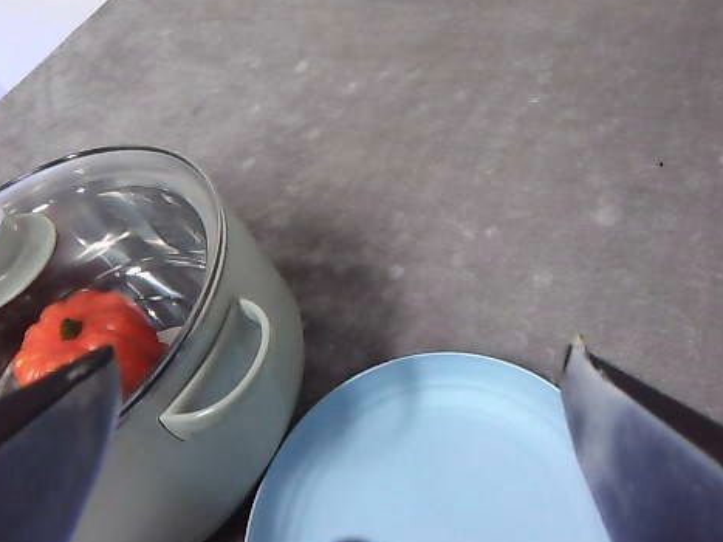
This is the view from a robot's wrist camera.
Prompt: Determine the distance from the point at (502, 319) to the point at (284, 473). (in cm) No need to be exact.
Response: 16 centimeters

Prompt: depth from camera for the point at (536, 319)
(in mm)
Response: 438 millimeters

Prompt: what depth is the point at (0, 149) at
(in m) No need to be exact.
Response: 0.80 meters

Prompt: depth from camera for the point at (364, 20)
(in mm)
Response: 718 millimeters

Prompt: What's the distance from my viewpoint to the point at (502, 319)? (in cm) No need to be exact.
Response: 45 centimeters

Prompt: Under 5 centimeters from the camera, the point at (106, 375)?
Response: No

